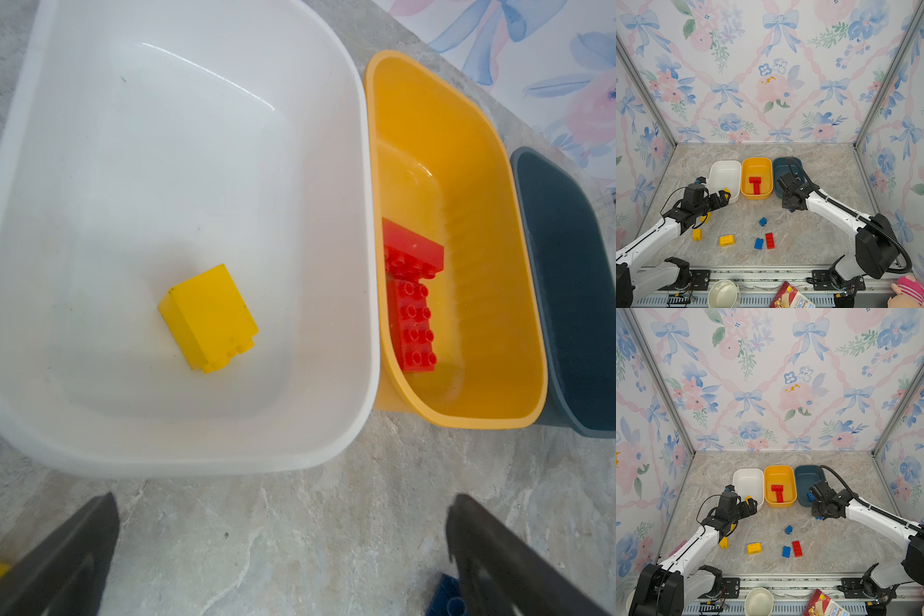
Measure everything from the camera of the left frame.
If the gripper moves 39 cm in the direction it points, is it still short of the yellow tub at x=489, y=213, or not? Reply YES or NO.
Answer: NO.
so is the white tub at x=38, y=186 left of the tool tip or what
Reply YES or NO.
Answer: YES.
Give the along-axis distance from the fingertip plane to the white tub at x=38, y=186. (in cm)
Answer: 8.4 cm.
